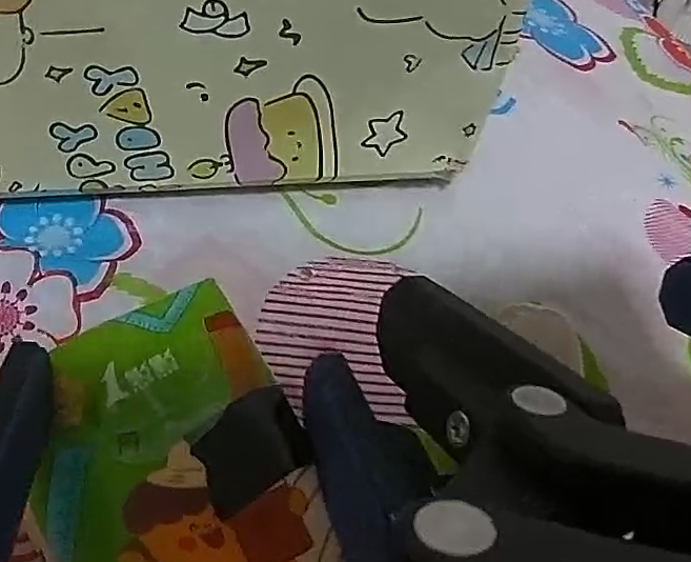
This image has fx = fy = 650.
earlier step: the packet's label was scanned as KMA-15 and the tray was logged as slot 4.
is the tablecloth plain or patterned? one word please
patterned
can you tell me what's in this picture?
a dark gripper is around a shiny green packet with a cartoon character on it, next to a pale yellow cartoon-print item on a flowery tablecloth.
What is the Euclidean distance between the green tissue pack near 198,503 and the pale yellow cartoon-print box near 145,29 in metres?
0.098 m
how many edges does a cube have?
a cube has 12 edges.
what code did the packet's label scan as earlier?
the packet's label scanned as KMA-15.
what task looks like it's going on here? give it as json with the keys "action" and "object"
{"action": "picking up or placing", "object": "green packet"}
